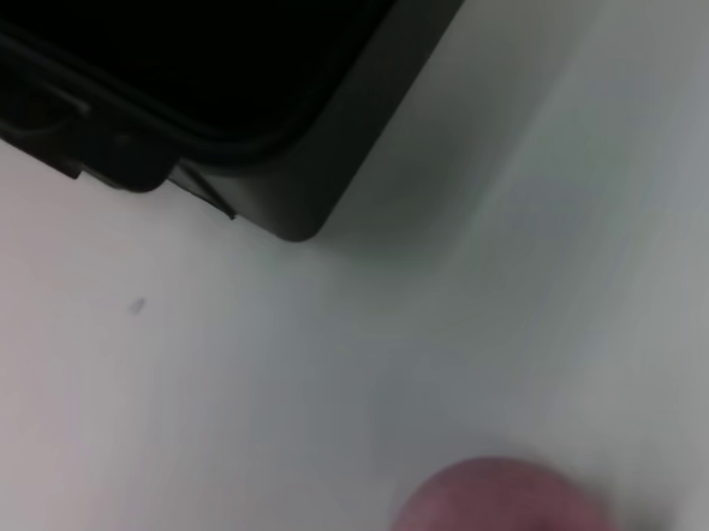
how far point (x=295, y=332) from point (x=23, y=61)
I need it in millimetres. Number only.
112
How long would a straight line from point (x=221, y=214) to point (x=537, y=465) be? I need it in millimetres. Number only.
121
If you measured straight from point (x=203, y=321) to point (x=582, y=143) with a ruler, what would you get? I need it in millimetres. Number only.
128
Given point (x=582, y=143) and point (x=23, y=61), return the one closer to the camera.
point (x=23, y=61)
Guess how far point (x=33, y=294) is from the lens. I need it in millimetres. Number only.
229
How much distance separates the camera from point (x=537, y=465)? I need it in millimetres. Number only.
222
